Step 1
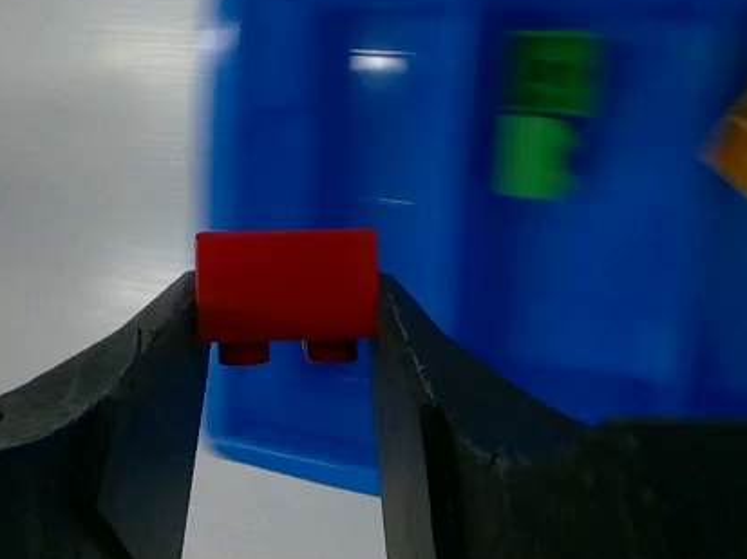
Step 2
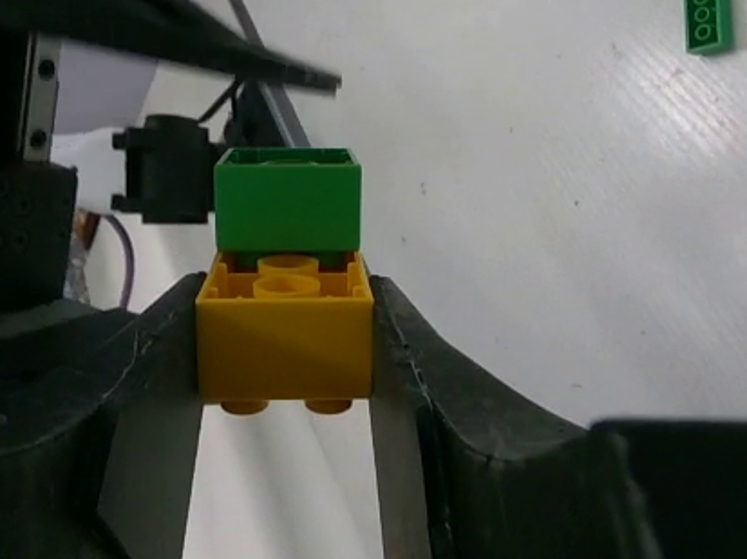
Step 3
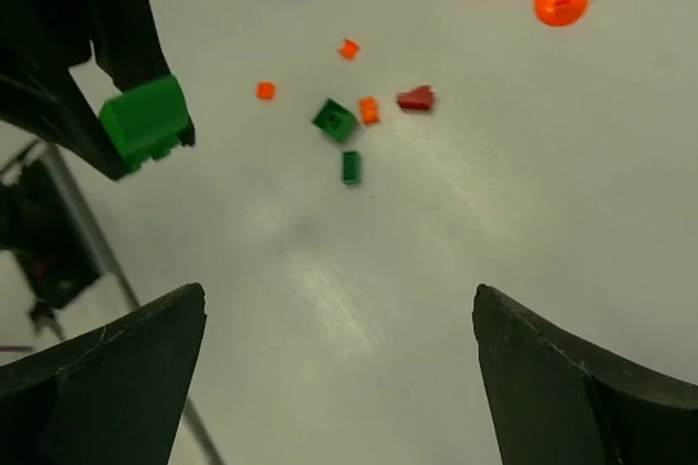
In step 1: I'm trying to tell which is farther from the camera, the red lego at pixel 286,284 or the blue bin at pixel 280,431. The blue bin.
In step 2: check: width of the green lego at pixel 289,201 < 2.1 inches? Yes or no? Yes.
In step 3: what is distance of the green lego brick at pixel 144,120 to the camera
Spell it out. Eight inches.
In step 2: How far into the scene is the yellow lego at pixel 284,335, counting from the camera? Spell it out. Five inches.
